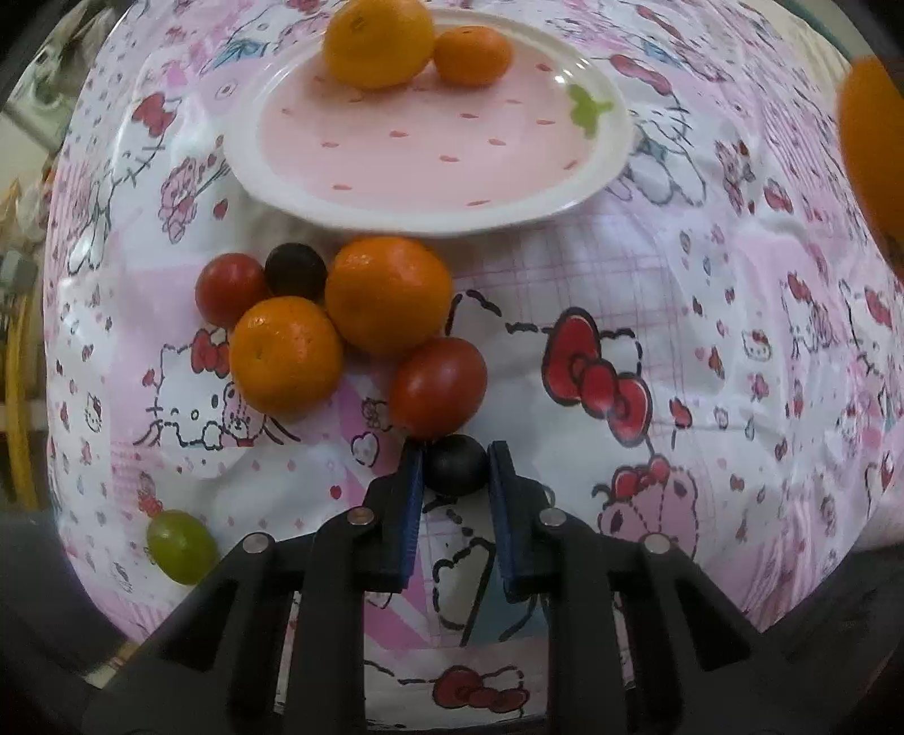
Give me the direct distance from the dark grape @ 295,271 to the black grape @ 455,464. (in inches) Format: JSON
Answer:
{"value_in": 3.5}
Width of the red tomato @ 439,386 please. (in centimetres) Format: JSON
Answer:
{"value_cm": 3.7}
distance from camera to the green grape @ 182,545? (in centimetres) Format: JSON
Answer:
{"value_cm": 8.6}
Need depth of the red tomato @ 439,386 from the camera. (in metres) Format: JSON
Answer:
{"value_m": 0.109}
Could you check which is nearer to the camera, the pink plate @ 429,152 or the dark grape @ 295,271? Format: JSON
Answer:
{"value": "dark grape"}
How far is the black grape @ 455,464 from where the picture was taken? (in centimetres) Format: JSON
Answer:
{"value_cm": 10.9}
